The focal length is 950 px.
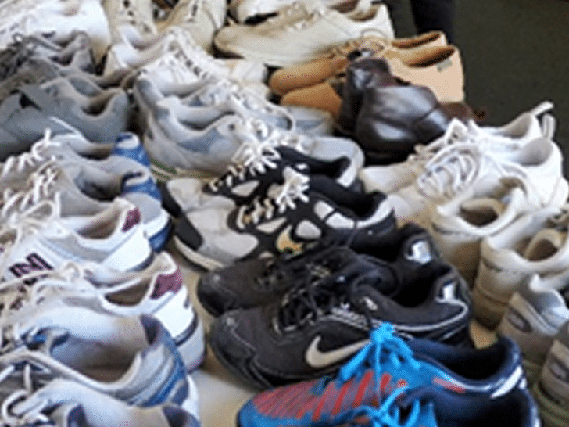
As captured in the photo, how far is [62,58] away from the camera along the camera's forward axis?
4.66 feet

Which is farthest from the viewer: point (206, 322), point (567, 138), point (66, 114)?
point (567, 138)

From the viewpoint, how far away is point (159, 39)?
5.00 feet

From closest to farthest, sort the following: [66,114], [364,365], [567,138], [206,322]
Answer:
[364,365], [206,322], [66,114], [567,138]

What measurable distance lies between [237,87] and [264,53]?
0.92ft

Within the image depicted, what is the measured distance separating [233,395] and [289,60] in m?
0.84

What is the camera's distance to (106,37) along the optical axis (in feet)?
5.27

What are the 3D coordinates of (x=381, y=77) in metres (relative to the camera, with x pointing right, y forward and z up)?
(0.13, 1.29, 0.18)

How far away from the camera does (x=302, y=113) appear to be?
1365 mm

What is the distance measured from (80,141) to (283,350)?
0.45 meters

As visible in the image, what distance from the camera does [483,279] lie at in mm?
961

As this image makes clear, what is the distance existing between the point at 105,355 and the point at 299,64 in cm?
89

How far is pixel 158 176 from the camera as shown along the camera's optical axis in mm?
1206

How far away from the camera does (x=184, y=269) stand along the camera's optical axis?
107 centimetres

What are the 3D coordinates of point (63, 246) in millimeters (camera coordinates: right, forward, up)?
(-208, 900, -31)

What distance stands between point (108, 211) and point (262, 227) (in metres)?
0.17

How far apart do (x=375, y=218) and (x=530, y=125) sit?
12.9 inches

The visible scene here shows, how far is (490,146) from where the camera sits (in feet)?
3.75

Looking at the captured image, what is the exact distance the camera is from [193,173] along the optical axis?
119 centimetres

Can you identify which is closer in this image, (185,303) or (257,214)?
(185,303)

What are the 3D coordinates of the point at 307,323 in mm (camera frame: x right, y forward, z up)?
(20, 836, -96)

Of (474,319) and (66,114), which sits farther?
(66,114)
